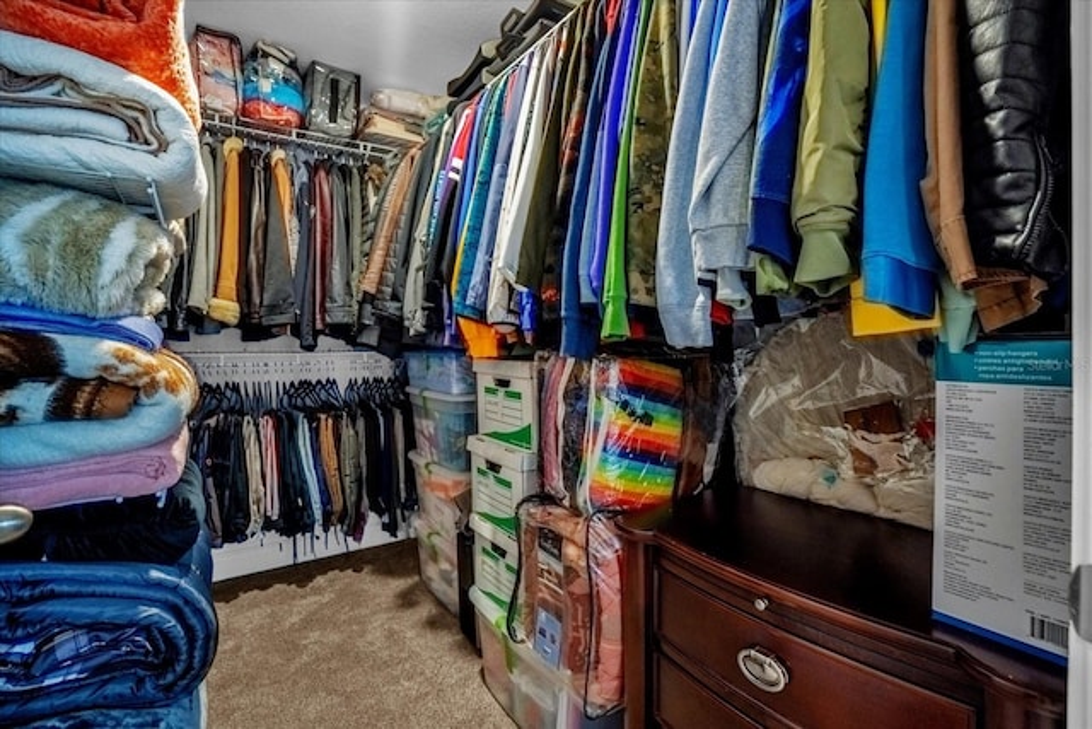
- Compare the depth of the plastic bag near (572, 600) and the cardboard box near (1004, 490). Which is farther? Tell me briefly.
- Farther: the plastic bag
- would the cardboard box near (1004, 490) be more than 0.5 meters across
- No
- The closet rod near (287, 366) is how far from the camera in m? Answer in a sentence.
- I'd say 3.07 meters.
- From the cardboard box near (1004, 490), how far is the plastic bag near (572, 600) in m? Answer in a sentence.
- I get 1.01 meters.
